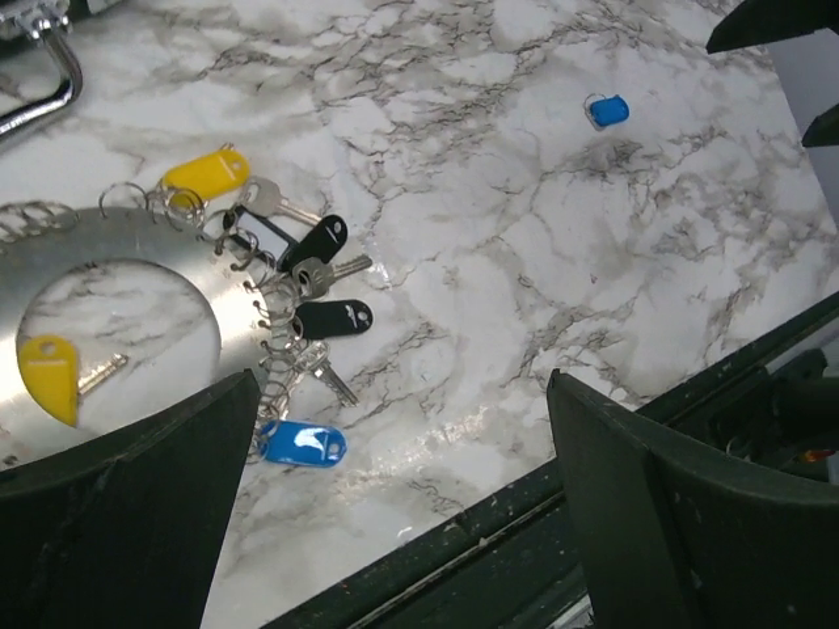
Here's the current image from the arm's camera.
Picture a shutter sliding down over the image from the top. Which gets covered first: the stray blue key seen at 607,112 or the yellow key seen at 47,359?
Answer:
the stray blue key
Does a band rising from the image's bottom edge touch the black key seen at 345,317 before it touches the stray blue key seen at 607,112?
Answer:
yes
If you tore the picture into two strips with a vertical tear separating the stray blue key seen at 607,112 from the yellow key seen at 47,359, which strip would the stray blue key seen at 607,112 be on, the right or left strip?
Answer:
right
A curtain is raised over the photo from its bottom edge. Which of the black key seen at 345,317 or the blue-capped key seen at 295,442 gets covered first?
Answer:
the blue-capped key
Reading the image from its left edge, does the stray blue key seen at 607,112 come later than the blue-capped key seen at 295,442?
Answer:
yes
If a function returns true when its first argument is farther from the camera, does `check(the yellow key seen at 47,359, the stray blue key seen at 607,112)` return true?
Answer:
no
